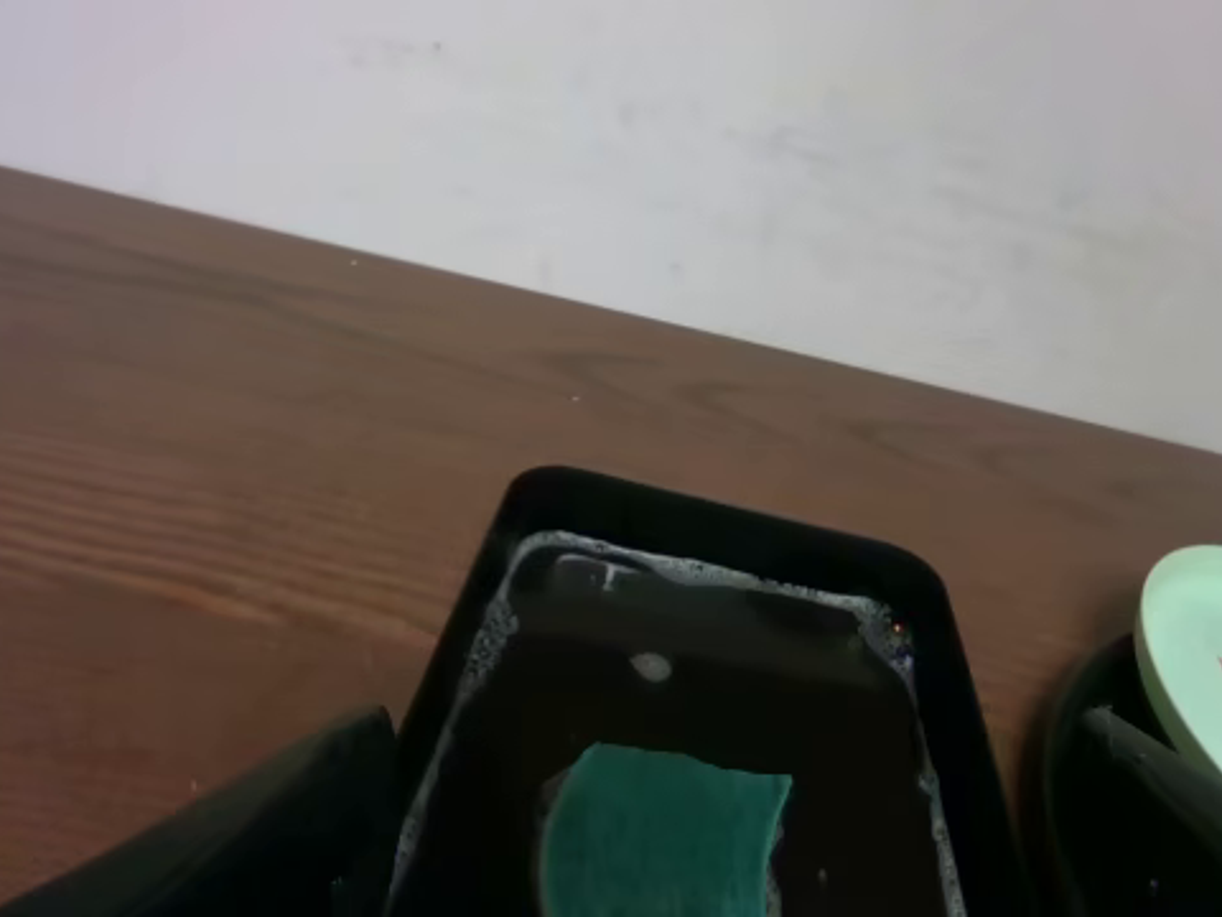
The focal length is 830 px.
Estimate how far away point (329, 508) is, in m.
0.35
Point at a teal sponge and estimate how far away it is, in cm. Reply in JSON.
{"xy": [660, 824], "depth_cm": 25.6}
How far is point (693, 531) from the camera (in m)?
0.34
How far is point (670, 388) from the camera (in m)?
0.51
